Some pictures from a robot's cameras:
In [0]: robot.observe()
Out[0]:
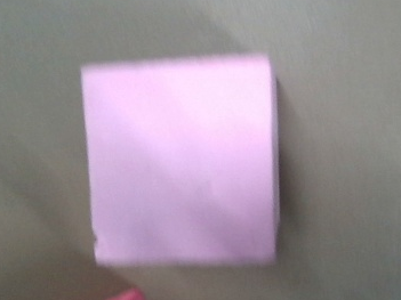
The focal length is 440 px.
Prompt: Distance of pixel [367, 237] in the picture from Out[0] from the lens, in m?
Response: about 0.189 meters

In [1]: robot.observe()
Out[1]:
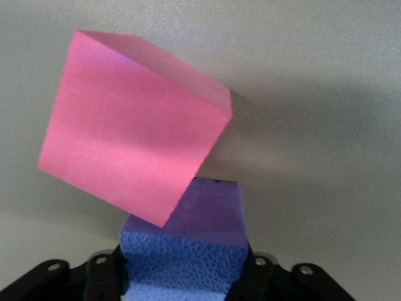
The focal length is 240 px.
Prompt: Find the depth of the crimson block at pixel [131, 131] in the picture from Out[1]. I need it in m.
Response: about 0.090 meters

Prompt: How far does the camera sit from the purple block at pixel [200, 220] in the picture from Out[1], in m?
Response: about 0.123 meters

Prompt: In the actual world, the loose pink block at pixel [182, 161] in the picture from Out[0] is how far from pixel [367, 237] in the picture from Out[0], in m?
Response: about 0.100 meters

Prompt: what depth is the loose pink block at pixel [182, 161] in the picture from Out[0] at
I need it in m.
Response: about 0.139 meters

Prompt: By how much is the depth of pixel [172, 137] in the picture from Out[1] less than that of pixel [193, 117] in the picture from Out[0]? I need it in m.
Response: 0.048 meters

